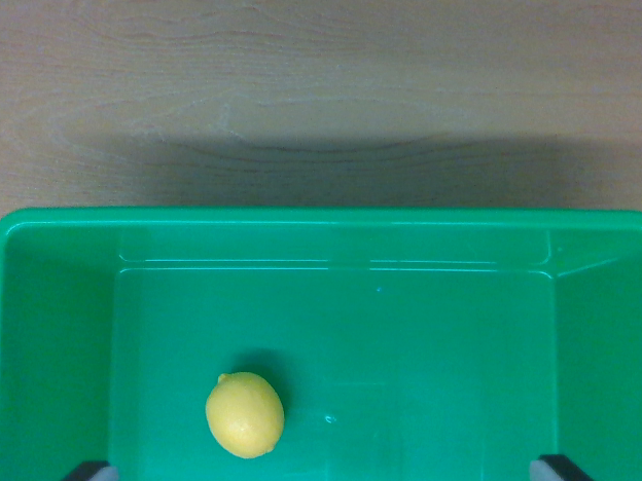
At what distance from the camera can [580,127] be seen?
49.6 cm

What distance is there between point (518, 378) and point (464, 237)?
0.15 m

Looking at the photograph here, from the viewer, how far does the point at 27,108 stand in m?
0.52

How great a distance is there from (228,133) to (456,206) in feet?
0.63

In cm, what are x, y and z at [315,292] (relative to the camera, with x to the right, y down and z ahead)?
(-0.4, 4.1, 49.2)

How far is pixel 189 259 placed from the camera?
49.5cm

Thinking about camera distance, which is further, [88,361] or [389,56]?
[389,56]

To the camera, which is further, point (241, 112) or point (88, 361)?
point (241, 112)

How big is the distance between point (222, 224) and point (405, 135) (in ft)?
0.64

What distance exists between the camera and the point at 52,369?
425mm

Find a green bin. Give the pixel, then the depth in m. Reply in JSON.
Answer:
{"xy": [334, 223], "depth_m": 0.371}

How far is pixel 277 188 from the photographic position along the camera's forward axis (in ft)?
1.66

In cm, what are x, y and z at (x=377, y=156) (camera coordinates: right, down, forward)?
(4.5, -6.7, 50.3)

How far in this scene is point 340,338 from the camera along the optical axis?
19.26 inches

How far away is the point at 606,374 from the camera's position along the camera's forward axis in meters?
0.41

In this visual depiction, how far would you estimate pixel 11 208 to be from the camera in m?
0.52

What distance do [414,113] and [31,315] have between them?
314 millimetres
